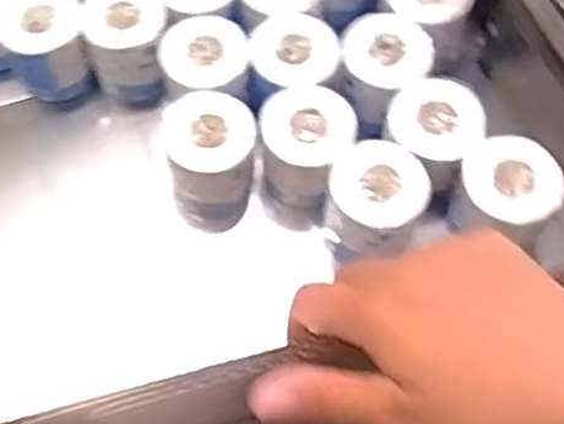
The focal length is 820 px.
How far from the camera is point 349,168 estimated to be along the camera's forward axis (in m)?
0.858

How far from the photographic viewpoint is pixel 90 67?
0.977 metres

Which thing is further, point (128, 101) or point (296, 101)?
point (128, 101)

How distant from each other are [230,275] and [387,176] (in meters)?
0.385

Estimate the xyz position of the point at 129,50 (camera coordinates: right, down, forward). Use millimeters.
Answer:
(-176, -187, 927)

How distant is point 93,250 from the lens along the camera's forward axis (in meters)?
1.158

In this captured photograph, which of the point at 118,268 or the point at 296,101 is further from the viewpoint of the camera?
the point at 118,268

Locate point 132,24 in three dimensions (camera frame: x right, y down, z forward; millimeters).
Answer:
(-171, -216, 921)

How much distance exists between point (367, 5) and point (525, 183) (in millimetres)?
311

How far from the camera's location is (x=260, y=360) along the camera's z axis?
1.116 feet

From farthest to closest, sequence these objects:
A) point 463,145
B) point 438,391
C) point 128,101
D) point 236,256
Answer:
1. point 236,256
2. point 128,101
3. point 463,145
4. point 438,391

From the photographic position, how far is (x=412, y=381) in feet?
1.006

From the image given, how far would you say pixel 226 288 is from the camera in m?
1.176

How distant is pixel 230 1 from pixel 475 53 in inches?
12.57

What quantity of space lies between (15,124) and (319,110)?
1.477 ft

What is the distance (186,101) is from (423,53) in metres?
0.270

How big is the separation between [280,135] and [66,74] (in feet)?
0.956

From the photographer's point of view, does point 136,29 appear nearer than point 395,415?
No

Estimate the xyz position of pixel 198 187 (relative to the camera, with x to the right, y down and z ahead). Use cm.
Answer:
(-9.1, -2.7, 89.1)

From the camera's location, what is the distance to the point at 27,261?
1.143 metres

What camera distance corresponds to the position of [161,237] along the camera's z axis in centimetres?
115.8

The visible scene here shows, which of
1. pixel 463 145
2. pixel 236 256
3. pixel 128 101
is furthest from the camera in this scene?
pixel 236 256

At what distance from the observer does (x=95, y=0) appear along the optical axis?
3.077 ft
